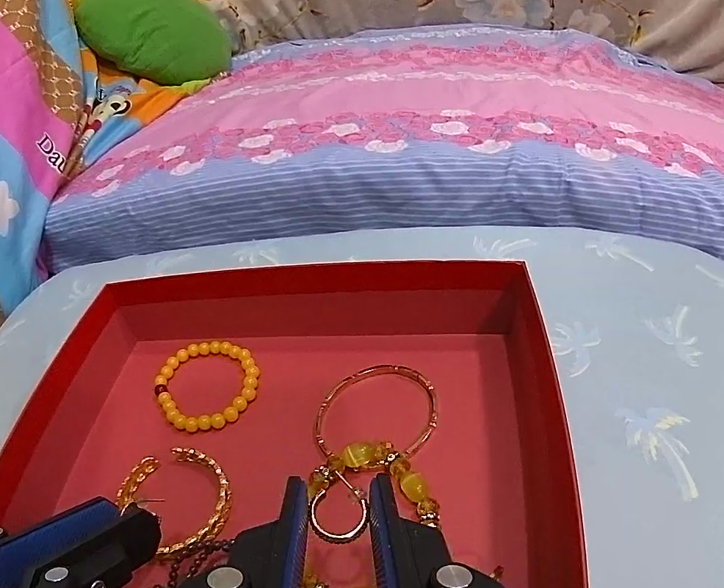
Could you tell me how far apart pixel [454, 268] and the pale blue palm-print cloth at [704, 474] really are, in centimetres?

Close to 16.1 cm.

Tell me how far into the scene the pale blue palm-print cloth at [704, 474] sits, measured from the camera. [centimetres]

Close to 15.6 cm.

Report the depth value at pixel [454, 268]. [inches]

Pixel [454, 268] sits about 8.7 in away.

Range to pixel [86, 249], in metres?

I'd say 0.432 m.

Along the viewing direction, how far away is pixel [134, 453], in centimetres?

Estimated at 20.6 cm.

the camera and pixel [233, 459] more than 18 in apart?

no

